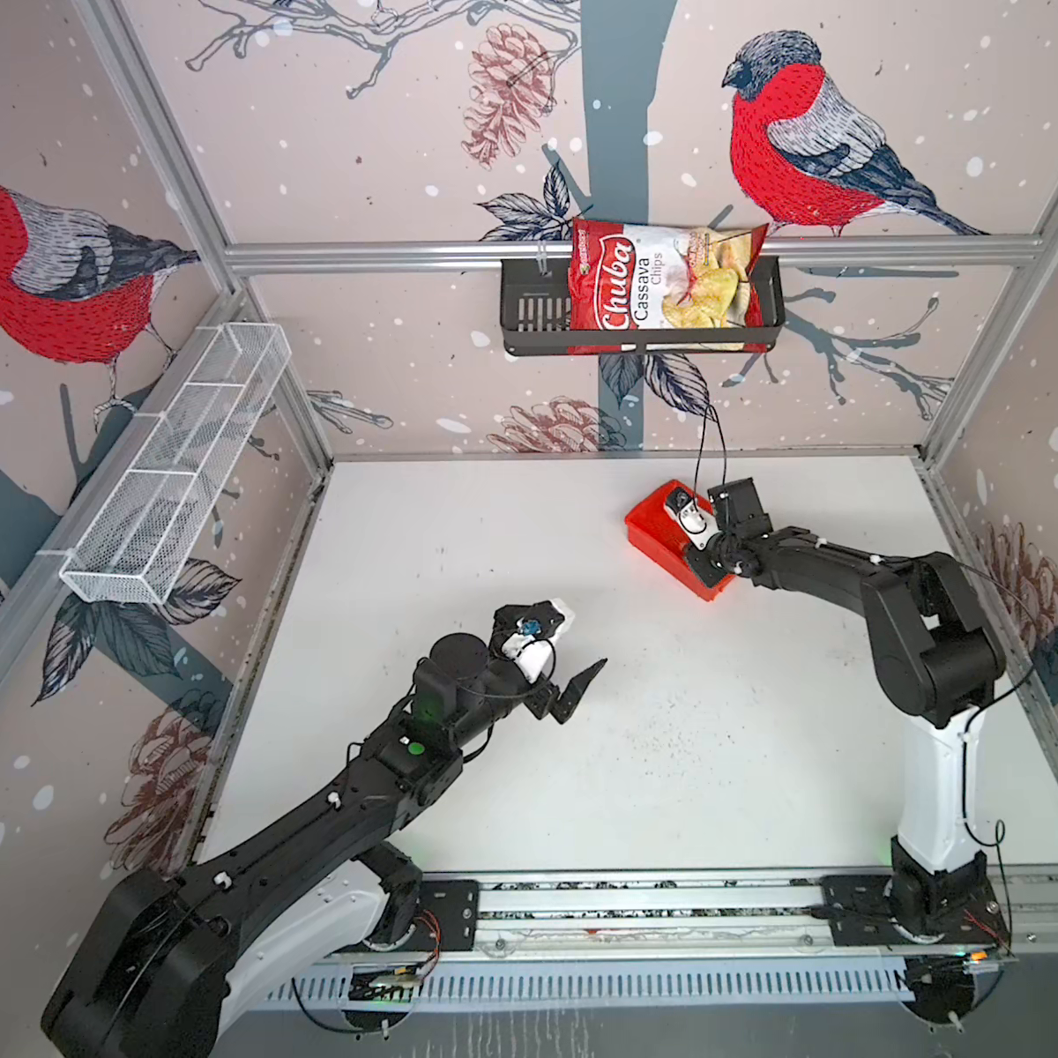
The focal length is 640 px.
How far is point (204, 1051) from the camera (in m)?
0.433
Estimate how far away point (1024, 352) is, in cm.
102.1
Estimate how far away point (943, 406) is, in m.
1.200
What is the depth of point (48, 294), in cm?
67.4
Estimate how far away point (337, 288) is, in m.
1.006
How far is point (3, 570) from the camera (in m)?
0.620
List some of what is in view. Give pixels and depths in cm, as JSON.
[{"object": "white wire mesh shelf", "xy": [135, 548], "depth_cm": 70.7}, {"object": "red cassava chips bag", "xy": [626, 275], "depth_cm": 88.9}]
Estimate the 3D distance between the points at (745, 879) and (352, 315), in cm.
100.4
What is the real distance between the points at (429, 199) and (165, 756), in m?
0.833
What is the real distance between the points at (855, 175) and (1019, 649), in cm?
76.6
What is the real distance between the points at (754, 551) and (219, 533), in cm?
78.3
